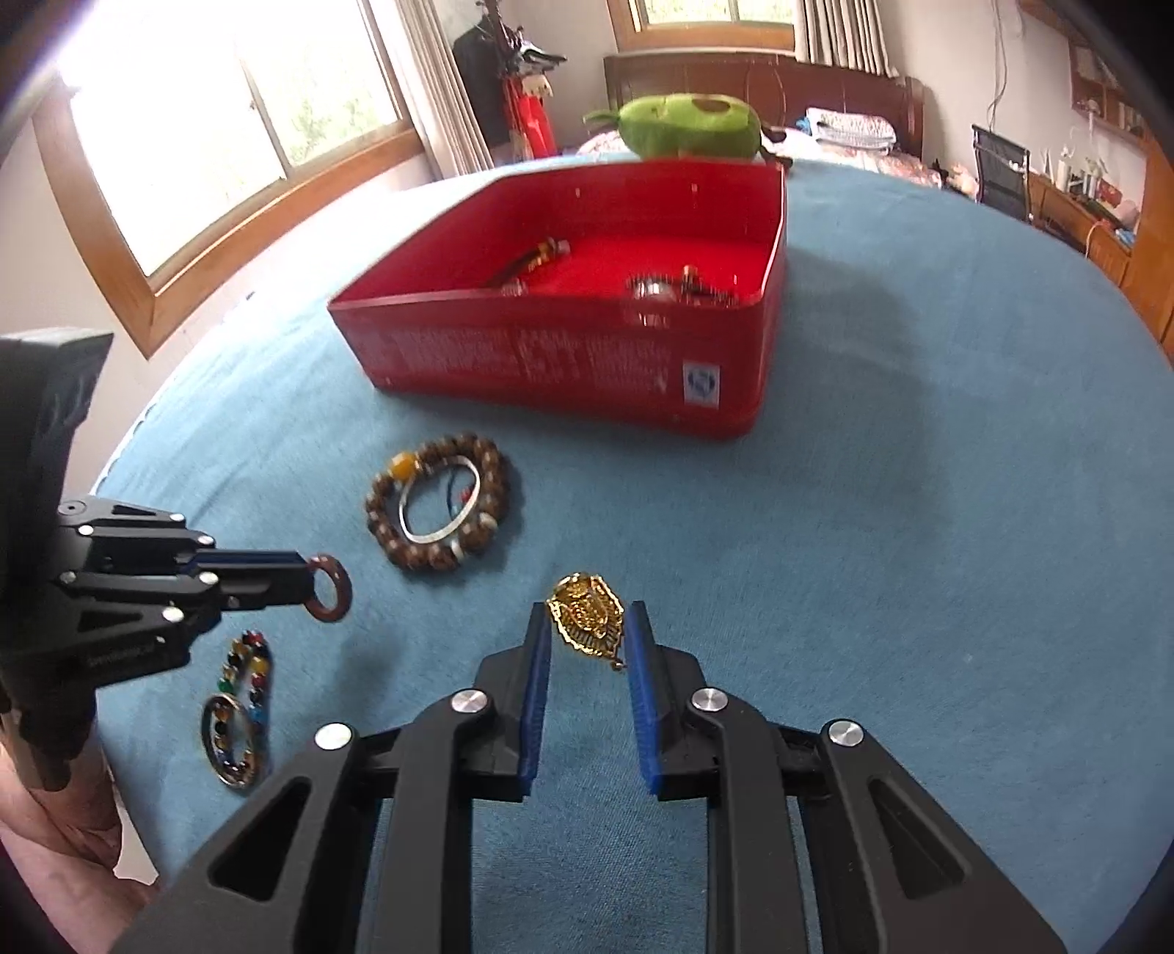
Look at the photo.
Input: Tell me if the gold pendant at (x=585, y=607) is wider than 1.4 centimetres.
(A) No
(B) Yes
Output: (B) Yes
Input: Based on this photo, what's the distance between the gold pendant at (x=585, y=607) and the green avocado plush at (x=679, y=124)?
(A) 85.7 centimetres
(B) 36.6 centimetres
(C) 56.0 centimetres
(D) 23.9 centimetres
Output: (C) 56.0 centimetres
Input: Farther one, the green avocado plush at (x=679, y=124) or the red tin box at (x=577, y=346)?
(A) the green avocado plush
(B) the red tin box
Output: (A) the green avocado plush
